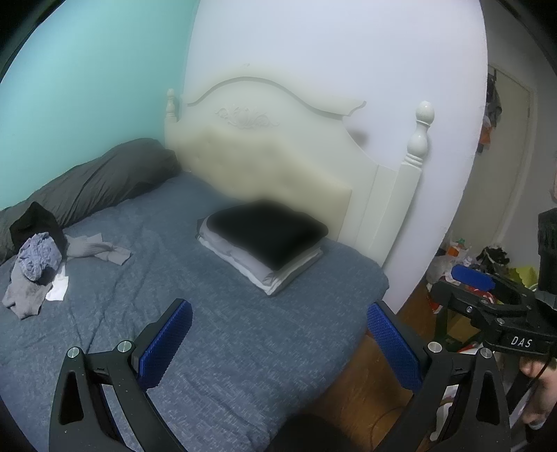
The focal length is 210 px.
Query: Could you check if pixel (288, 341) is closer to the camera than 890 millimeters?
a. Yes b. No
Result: a.
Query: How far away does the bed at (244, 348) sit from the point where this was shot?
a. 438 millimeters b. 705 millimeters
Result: a.
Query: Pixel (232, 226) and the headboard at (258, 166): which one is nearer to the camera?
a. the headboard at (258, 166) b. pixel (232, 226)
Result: b.
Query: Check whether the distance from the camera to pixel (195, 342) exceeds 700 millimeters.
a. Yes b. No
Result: b.
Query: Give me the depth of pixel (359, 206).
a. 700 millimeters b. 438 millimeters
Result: a.
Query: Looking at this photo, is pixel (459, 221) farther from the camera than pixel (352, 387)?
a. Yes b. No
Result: a.
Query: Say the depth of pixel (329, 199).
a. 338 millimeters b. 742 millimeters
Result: b.
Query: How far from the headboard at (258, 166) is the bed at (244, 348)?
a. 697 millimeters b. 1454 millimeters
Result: a.
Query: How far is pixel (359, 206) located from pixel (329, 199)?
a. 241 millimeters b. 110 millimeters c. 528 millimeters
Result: b.
